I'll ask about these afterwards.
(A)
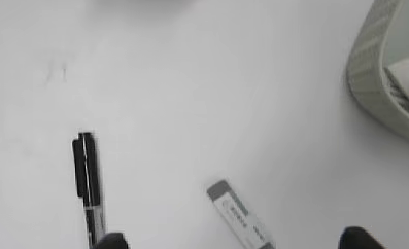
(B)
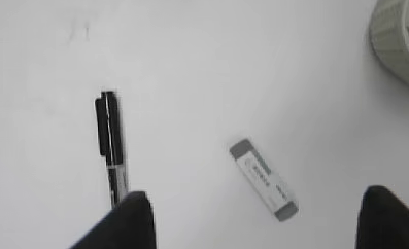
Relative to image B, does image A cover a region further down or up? up
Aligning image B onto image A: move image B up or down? down
